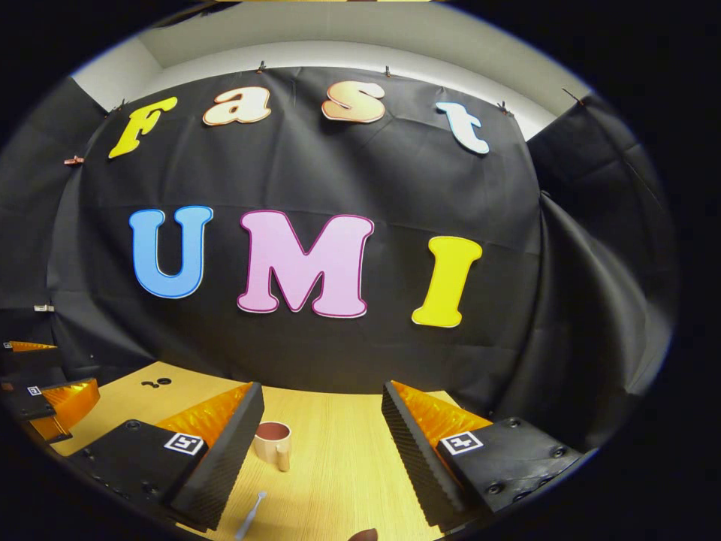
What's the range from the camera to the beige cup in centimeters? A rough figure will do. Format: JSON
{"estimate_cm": 31}

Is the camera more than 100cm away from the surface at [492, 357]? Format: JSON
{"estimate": false}

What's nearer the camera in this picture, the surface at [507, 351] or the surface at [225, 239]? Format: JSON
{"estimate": "surface at [225, 239]"}

